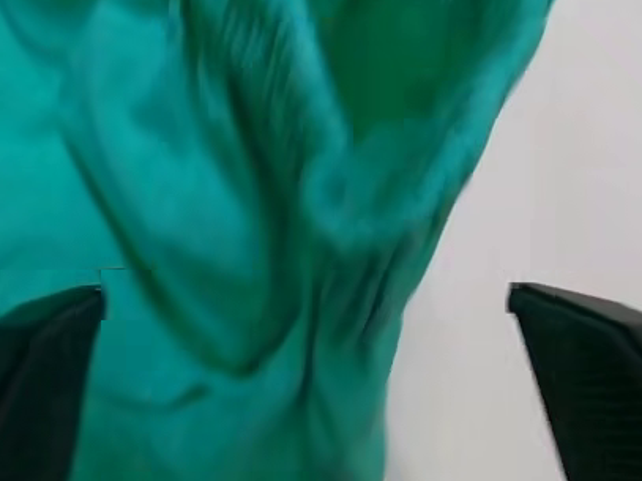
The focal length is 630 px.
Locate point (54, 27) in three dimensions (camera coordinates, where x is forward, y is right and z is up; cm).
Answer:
(14.2, -6.4, 5.1)

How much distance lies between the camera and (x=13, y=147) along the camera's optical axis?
139mm

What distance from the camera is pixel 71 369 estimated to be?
0.08m

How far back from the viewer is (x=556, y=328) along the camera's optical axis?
3.76 inches

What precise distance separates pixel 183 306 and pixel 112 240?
0.02 metres

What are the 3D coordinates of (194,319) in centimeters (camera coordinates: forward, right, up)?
(13.0, -2.7, -1.7)

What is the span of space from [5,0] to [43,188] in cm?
4.7

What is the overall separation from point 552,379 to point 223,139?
2.87 inches

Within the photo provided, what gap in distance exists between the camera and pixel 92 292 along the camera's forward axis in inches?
3.78

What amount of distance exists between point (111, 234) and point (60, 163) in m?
0.02

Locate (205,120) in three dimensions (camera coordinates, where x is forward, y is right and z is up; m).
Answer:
(0.125, -0.024, 0.024)

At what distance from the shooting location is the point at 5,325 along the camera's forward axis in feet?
0.24

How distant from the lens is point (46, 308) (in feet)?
0.27

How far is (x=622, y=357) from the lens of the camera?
0.263 ft

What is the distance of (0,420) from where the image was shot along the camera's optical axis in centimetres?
6.0

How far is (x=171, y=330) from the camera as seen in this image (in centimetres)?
13.3
